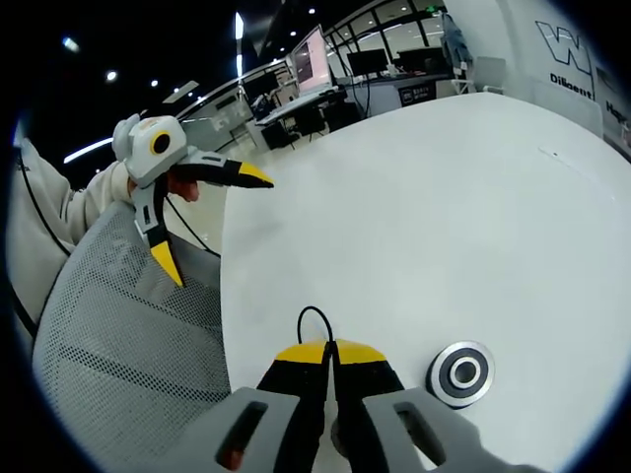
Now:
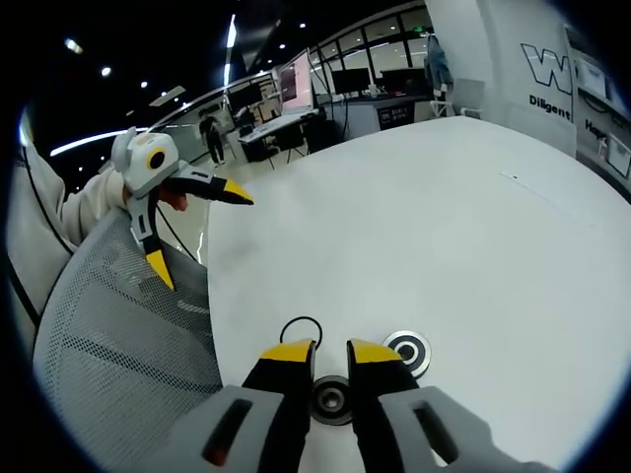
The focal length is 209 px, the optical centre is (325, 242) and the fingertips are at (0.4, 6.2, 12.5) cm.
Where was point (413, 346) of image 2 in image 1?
[475, 363]
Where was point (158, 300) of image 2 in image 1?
[166, 297]
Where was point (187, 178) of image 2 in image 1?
[198, 164]
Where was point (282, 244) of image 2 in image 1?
[304, 229]
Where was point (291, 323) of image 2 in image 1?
[302, 316]
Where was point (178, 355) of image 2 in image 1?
[185, 358]
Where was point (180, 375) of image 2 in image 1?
[187, 383]
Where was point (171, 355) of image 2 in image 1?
[175, 359]
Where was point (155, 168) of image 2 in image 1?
[160, 152]
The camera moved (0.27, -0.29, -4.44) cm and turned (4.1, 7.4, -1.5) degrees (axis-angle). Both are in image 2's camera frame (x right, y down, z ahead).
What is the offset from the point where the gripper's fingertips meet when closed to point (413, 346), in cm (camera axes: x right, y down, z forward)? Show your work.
In image 1: (475, 363)
Lens distortion: too large to triangulate
Depth by eye ≈ 13.4 cm
Right of the camera ≈ 6.7 cm
Down from the camera ≈ 7.9 cm
From the fingertips = (right, down, depth) - fingertips = (6.7, 7.9, 13.4) - (0.4, 6.2, 12.5) = (6.3, 1.7, 0.9) cm
Would closing now pinch that exact spot? no
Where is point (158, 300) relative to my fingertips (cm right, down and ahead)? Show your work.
In image 1: (166, 297)
Lens distortion: too large to triangulate
Depth by eye ≈ 19.8 cm
Right of the camera ≈ -21.6 cm
Down from the camera ≈ 7.5 cm
From the fingertips = (right, down, depth) - fingertips = (-21.6, 7.5, 19.8) - (0.4, 6.2, 12.5) = (-22.0, 1.3, 7.3) cm
Would closing now pinch that exact spot? no
